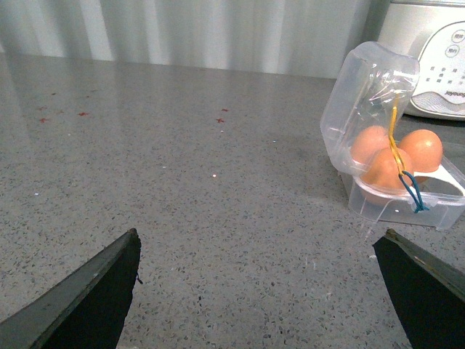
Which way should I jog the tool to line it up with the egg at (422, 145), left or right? Right, judging by the image.
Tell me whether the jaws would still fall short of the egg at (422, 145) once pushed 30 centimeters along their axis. no
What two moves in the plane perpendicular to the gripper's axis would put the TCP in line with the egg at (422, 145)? Shift 17.7 centimeters right and 4.2 centimeters down.
